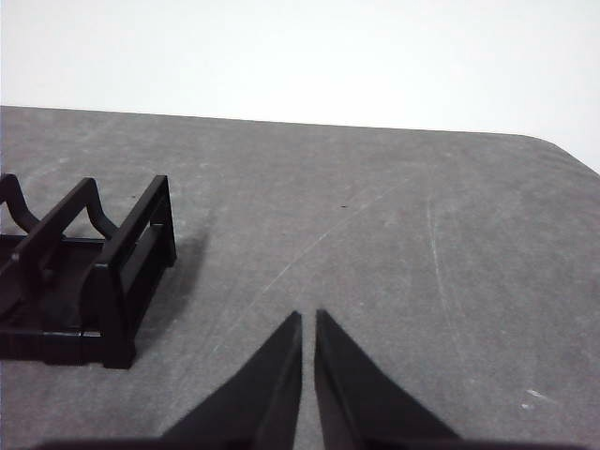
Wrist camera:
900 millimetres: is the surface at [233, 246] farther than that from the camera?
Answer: no
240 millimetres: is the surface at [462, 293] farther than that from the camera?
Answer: yes
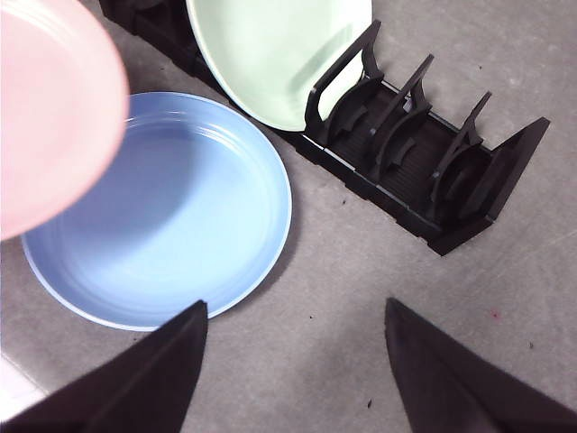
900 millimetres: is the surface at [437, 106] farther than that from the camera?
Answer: no
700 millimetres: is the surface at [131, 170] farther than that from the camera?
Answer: no
